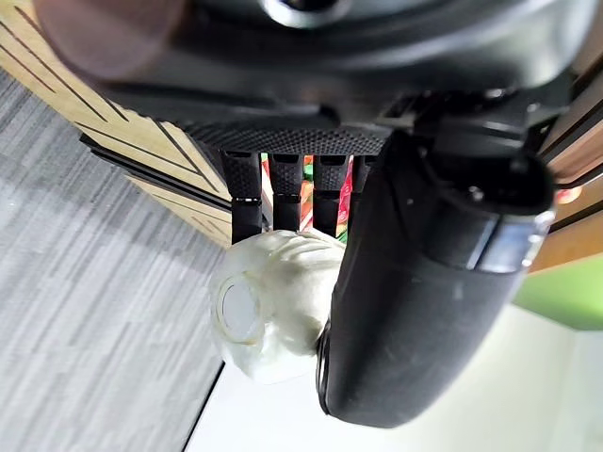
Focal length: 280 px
<question>How far back from the lens is pixel <111, 393>? Reply in plain English.</question>
<answer>About 125.9 cm from the camera.</answer>
<question>How far back from the lens is pixel <383, 399>? Reply in plain English.</question>
<answer>Roughly 7.6 cm from the viewpoint.</answer>
<question>Depth to pixel <66, 179>, please. Reply in plain English.</question>
<answer>Looks like 79.9 cm.</answer>
<question>I need to know: is pixel <164, 289> over 90 cm from the camera? Answer yes or no.</question>
<answer>yes</answer>
